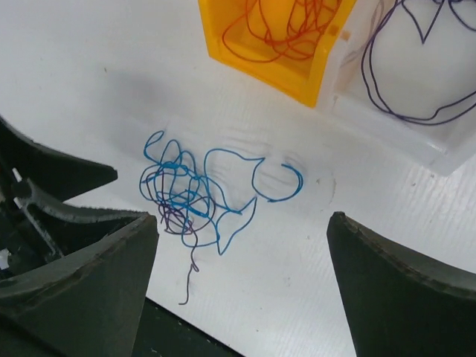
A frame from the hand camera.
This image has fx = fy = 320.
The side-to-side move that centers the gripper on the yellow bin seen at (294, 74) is 47 millimetres right.
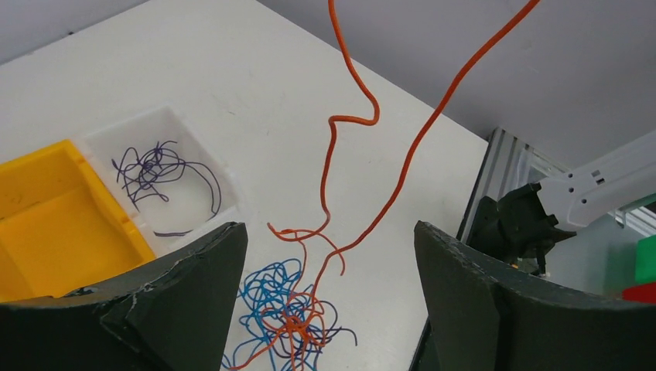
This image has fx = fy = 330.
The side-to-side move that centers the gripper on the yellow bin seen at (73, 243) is 297 millimetres left.
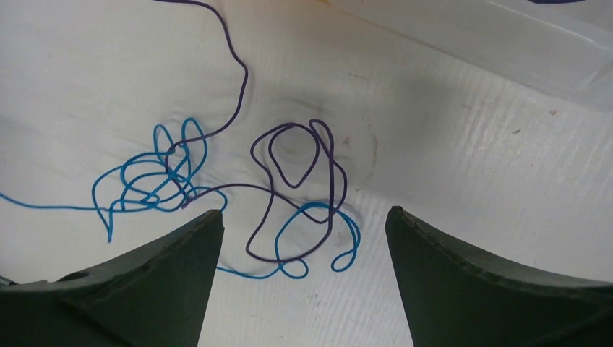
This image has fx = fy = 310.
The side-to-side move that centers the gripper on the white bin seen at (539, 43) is 110 millimetres right.
